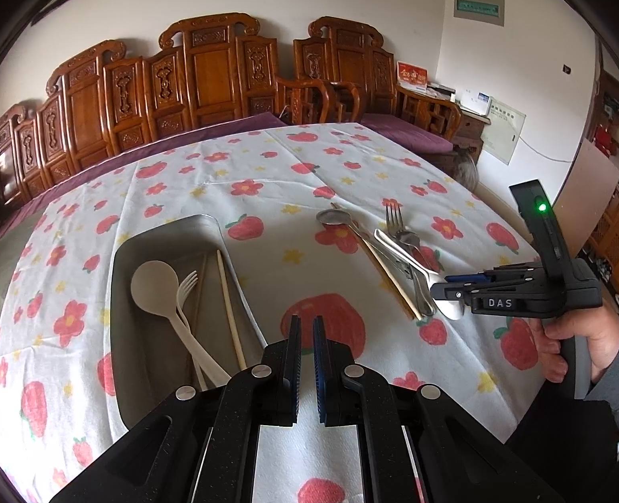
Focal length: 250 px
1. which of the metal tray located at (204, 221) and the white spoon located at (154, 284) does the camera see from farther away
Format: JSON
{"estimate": "metal tray"}
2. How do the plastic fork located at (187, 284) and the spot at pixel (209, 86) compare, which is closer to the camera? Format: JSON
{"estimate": "plastic fork located at (187, 284)"}
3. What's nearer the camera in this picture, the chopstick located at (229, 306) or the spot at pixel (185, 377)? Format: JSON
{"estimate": "spot at pixel (185, 377)"}
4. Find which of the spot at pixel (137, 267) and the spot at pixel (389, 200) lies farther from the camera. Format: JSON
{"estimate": "spot at pixel (389, 200)"}
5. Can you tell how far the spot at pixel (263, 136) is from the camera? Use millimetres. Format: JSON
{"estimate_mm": 587}
